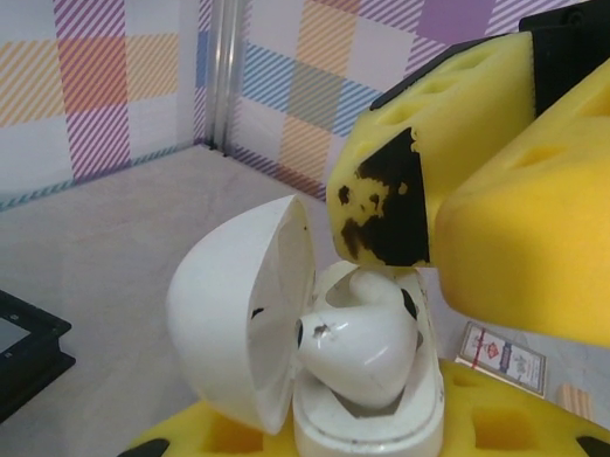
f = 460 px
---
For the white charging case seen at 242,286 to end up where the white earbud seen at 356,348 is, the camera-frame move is 14 millimetres to the right, 7 millimetres down and 2 millimetres back.
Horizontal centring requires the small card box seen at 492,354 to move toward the left.
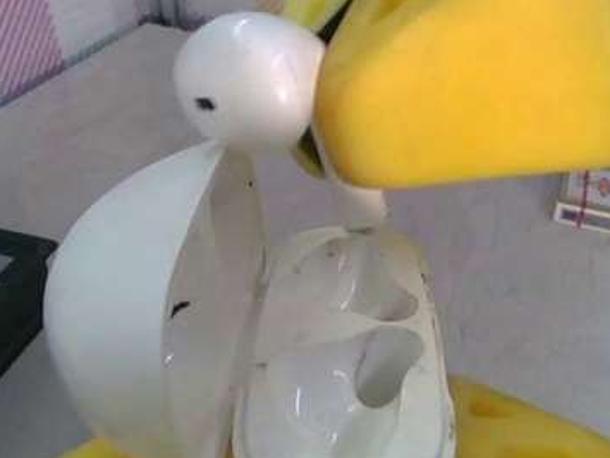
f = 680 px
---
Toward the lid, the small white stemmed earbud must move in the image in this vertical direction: down.
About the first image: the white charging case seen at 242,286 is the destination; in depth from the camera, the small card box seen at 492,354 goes closer
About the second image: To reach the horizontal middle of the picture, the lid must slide right.
